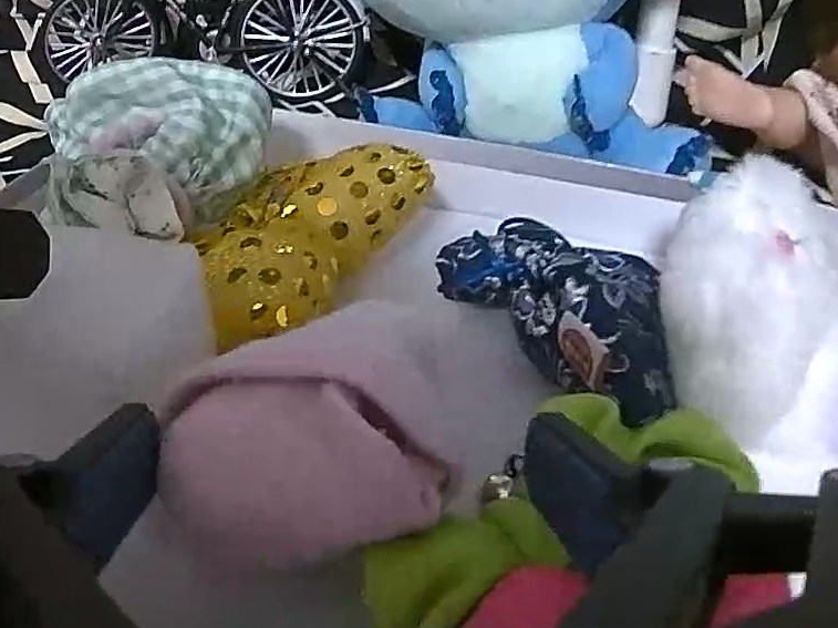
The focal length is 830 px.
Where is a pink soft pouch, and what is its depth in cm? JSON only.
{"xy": [307, 443], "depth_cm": 13.8}
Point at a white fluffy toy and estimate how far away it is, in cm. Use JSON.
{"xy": [775, 348], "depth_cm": 18.2}
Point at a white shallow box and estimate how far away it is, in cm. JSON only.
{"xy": [111, 328], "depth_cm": 18.8}
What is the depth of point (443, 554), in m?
0.148
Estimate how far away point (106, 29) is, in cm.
43.8
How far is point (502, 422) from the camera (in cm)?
23.1
